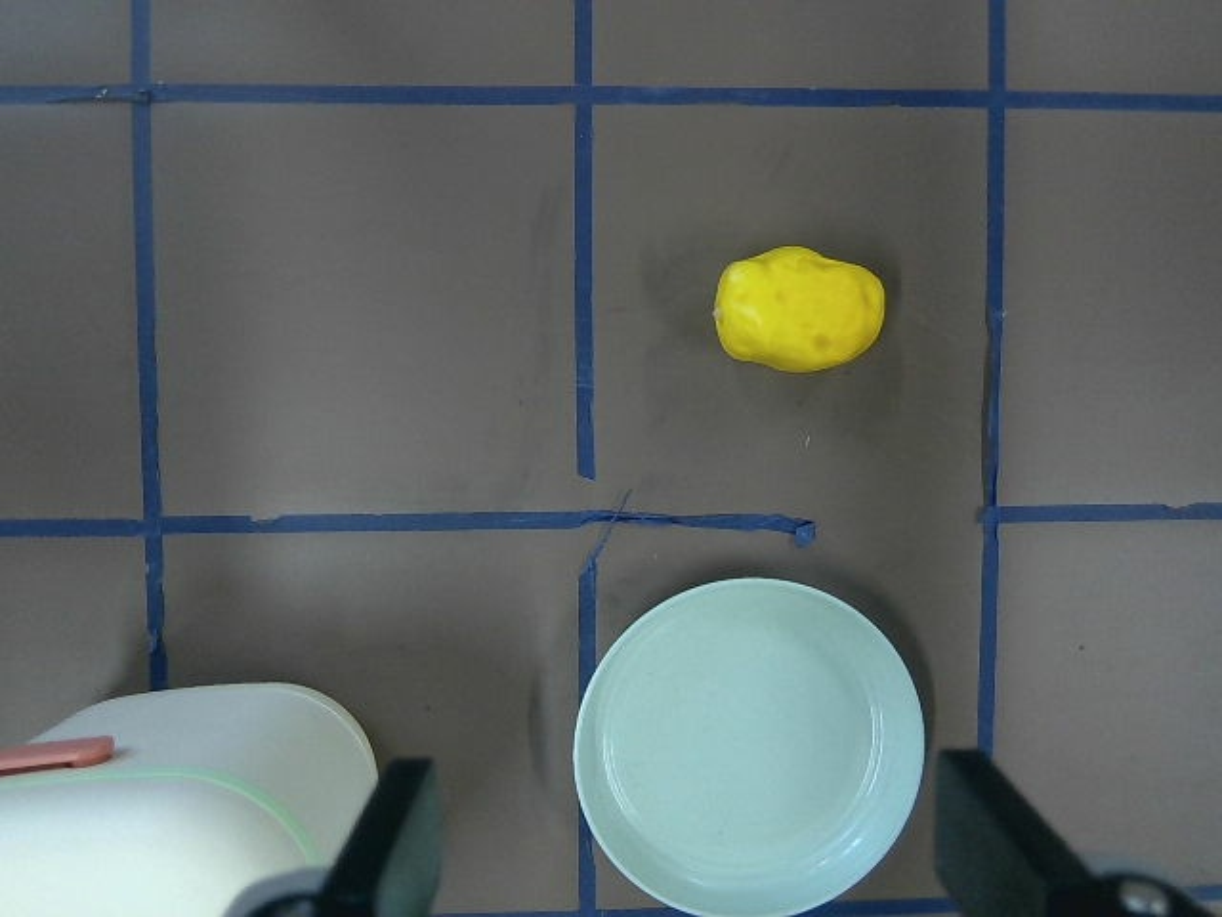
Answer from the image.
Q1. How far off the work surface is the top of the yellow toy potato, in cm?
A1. 5.1

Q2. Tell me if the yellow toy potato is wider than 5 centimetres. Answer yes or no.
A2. yes

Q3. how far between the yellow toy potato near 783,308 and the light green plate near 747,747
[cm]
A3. 25.4

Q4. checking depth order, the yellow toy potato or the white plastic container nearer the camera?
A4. white plastic container

